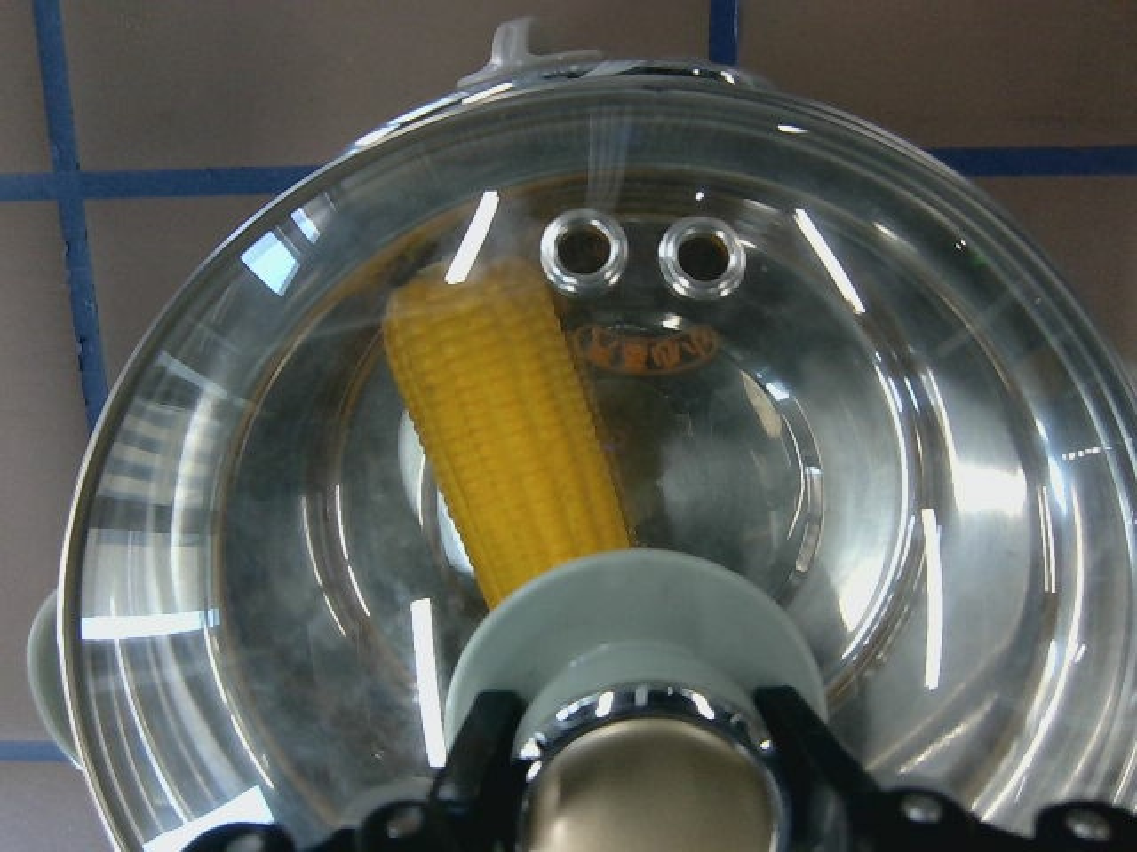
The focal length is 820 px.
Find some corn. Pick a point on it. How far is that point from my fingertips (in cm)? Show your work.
Where the fingertips would meet: at (634, 728), depth ~ 16.0 cm
Corn: at (480, 355), depth ~ 21.6 cm
Forward = object depth - fingertip depth = 21.6 - 16.0 = 5.6 cm
Right of the fingertips ~ -3.7 cm
Down from the fingertips ~ -7.7 cm
Total distance = sqrt(forward**2 + right**2 + down**2) = sqrt(5.6**2 + (-3.7)**2 + (-7.7)**2) = 10.2 cm
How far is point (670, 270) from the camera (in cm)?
22.9
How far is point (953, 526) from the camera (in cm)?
23.7
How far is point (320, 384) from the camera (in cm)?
20.3
